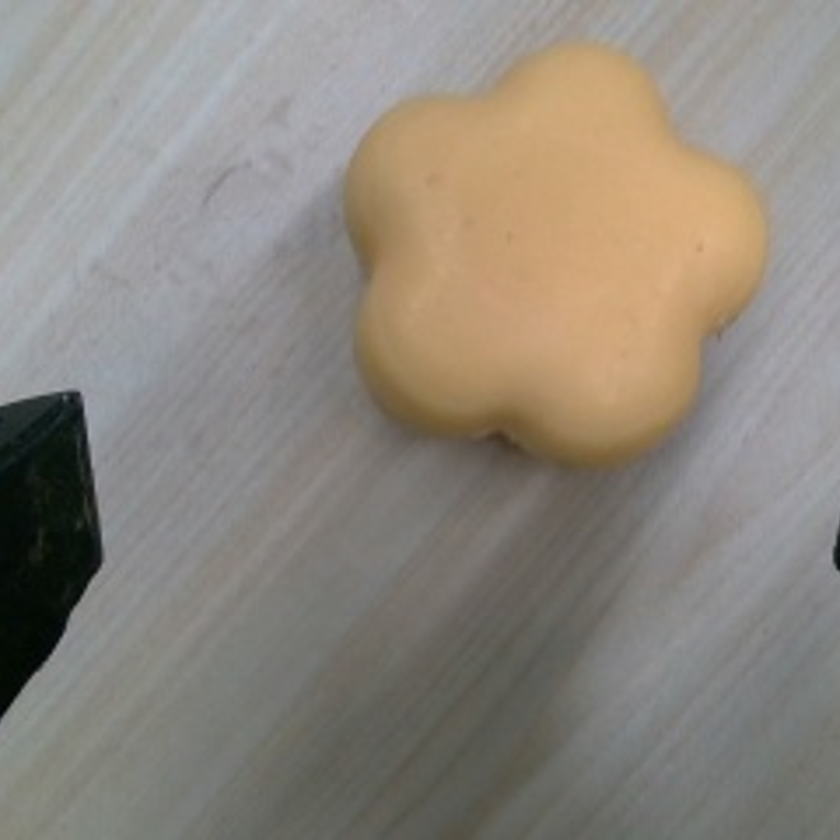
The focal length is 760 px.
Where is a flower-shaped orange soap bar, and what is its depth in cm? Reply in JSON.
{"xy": [558, 236], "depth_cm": 10.8}
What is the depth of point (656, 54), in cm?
14.7
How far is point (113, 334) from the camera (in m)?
0.142
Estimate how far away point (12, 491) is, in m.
0.074
